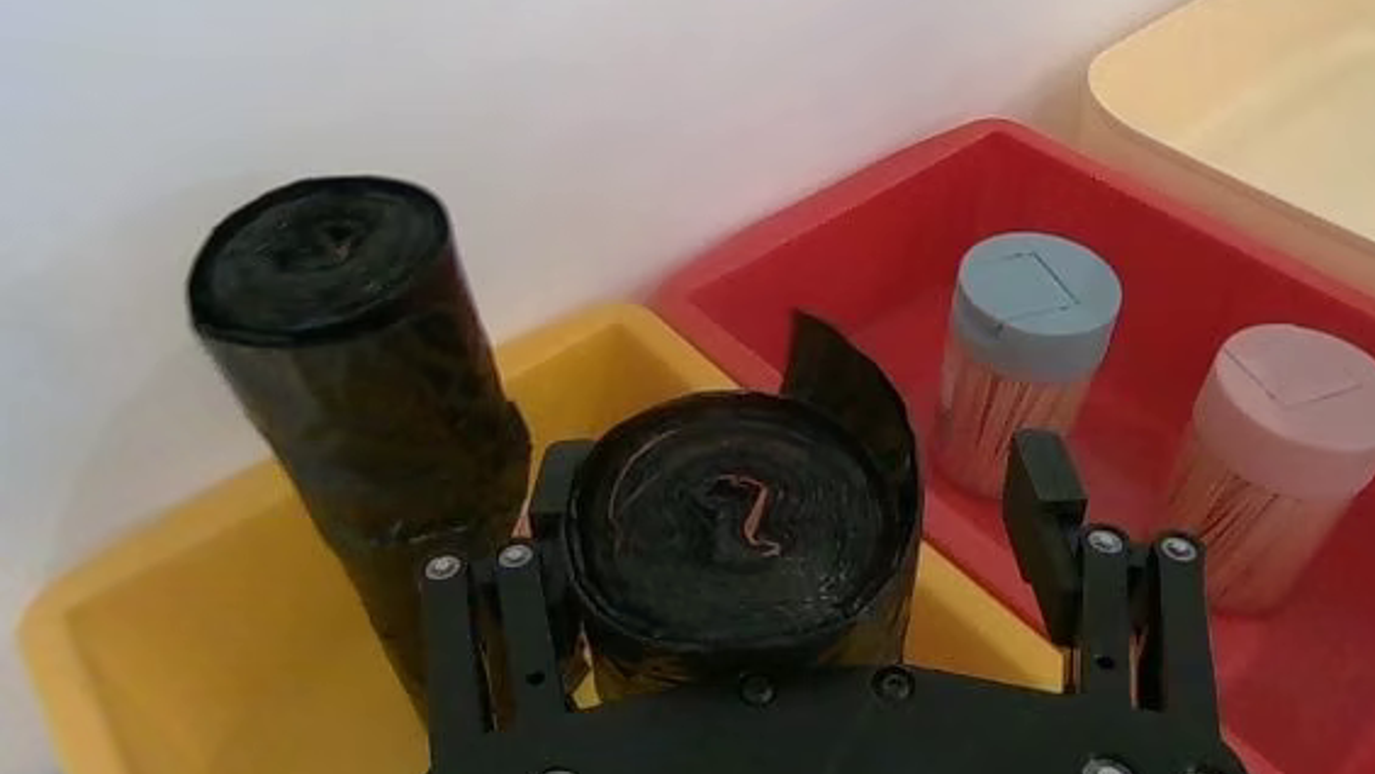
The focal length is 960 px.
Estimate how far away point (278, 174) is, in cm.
21.1
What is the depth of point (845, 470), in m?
0.134
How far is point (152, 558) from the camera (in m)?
0.232
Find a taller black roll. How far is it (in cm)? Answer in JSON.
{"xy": [332, 312], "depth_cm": 15.8}
